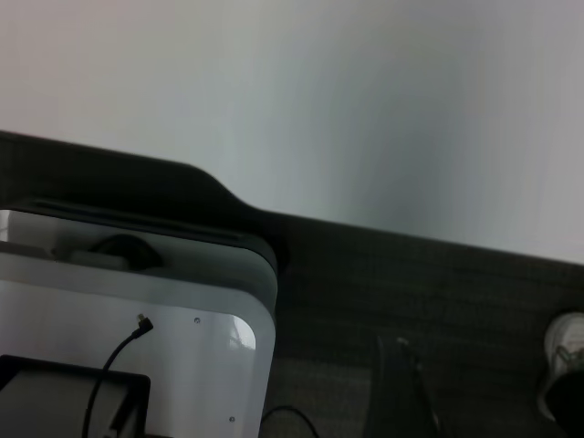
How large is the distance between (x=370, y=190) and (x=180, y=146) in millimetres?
138

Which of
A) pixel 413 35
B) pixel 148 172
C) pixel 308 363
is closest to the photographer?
pixel 413 35

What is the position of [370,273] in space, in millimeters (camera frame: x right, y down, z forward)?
(199, 118, 1314)

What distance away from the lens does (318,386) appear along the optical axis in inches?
55.00

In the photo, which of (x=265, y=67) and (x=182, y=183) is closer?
(x=265, y=67)

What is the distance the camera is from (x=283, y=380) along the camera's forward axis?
1.391m

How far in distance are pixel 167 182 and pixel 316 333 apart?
0.509 metres

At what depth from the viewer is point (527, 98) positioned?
0.381m

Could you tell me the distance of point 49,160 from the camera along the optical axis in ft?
4.003

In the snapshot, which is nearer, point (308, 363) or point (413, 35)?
point (413, 35)

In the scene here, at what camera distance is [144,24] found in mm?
367

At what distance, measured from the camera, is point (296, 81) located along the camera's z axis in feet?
1.238

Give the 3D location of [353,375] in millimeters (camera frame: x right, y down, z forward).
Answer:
(166, 380, 1391)

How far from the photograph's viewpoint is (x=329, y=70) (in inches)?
14.78

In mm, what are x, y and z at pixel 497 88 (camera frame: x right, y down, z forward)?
(143, -91, 379)

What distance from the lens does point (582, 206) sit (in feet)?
1.320

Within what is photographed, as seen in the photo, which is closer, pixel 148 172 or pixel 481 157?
pixel 481 157

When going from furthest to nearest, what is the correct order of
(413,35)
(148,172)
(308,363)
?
1. (308,363)
2. (148,172)
3. (413,35)

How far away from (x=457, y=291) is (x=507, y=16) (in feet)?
3.421

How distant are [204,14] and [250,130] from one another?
8.0cm

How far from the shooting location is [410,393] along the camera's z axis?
99mm

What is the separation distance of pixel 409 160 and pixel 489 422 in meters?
1.259

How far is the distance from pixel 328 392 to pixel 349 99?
114.4 cm
